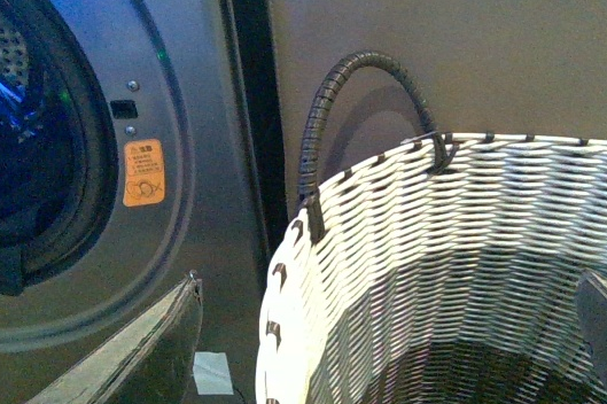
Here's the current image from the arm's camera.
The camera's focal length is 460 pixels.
Right or left: which way to slide the gripper toward the washing machine located at [196, 75]?
Looks like left.
left/right distance from the fingertips to the woven basket located at [432, 234]
In centimetres, please.
Approximately 7.4 cm to the right.
How much approach distance remains between the fingertips and the washing machine located at [196, 75]? In centimetres, please.
The washing machine located at [196, 75]: 25.7 cm.
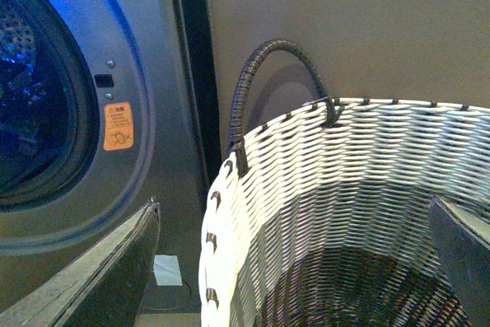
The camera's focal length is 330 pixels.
Right or left: which way to slide the gripper toward the washing machine located at [152, 96]?
Looks like left.
left/right distance from the fingertips to the woven basket located at [341, 179]
In centimetres, please.
Approximately 9.9 cm to the right.
How much approach distance remains between the fingertips and the washing machine located at [152, 96]? In centimetres, please.
The washing machine located at [152, 96]: 25.8 cm.
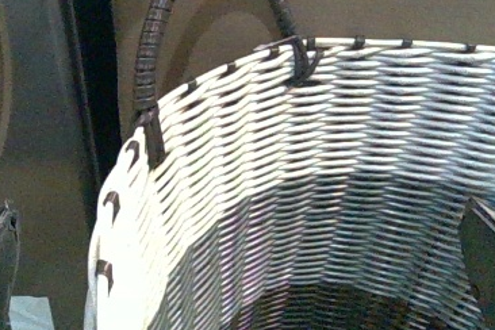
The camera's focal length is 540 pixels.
Right or left: which way to slide the gripper toward the woven basket located at [357, 115]?
Looks like right.
How much approach distance remains between the fingertips and the woven basket located at [357, 115]? In centimetres, please.
The woven basket located at [357, 115]: 26.7 cm.
